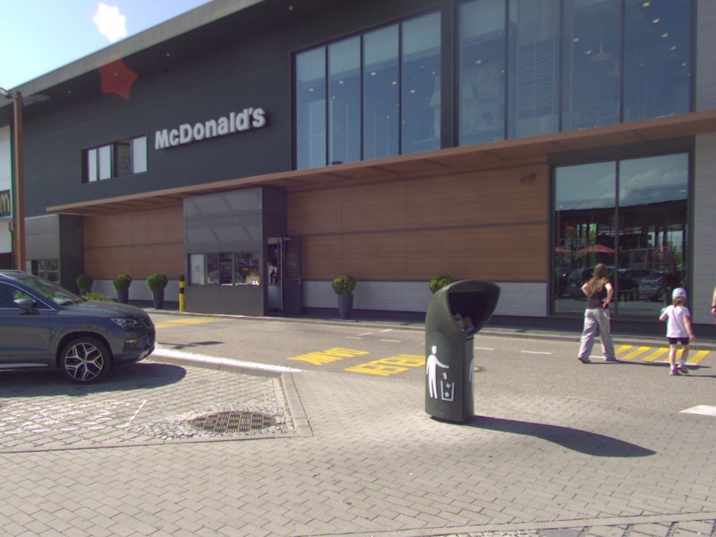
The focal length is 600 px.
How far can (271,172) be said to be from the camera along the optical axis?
62.1 ft

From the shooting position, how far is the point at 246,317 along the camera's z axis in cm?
1809

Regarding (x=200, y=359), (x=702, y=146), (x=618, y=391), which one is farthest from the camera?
(x=702, y=146)

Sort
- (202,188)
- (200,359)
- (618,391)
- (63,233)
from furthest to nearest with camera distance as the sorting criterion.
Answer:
1. (63,233)
2. (202,188)
3. (200,359)
4. (618,391)

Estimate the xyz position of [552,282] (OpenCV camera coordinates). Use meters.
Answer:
(4.34, 0.32, 14.36)

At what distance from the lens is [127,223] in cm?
2330

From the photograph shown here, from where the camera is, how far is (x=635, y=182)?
1391 centimetres

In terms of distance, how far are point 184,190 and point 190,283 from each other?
3695 millimetres

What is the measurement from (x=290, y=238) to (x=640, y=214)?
170 feet

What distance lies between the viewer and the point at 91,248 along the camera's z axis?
81.0 ft

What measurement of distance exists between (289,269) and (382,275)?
3283 mm

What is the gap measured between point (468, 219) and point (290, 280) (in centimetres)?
625

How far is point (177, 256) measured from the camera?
2155 cm

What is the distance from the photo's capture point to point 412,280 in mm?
16220

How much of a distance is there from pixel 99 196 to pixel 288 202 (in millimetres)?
10502

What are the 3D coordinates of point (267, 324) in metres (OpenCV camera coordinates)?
(-2.67, 1.59, 17.37)

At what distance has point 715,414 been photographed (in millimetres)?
6515

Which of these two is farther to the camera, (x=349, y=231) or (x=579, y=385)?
(x=349, y=231)

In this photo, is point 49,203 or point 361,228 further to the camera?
point 49,203

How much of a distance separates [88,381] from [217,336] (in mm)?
6568

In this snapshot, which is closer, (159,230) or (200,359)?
(200,359)

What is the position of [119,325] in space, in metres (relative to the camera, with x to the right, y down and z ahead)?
(-3.42, 0.80, 8.30)

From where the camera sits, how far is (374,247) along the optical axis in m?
16.9
